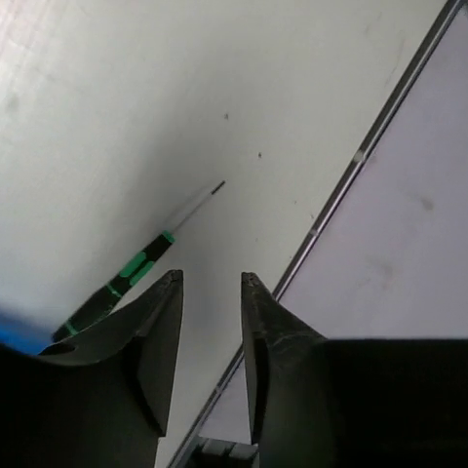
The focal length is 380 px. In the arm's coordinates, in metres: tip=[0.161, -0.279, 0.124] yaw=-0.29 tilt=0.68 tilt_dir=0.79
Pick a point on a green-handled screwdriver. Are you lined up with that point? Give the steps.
Green-handled screwdriver: at (98, 306)
Where the gripper would land if lowered straight down: (158, 218)
Offset right in the picture ≈ -0.042 m
Offset up in the picture ≈ -0.053 m
Picture right, in the arm's axes = (cos(yaw), sin(yaw)) = (cos(-0.29), sin(-0.29)) = (0.958, -0.286)
Picture up, in the arm's axes = (-sin(yaw), cos(yaw)) = (0.286, 0.958)
Move = offset right · picture right + offset up · picture up = -0.042 · (0.958, -0.286) + (-0.053) · (0.286, 0.958) = (-0.055, -0.039) m
New position = tip + move = (0.161, -0.279) + (-0.055, -0.039) = (0.106, -0.318) m
Length of the move = √((-0.055)² + (-0.039)²) = 0.067 m
Lined up (within 0.02 m)? 0.067 ≥ 0.02, so no
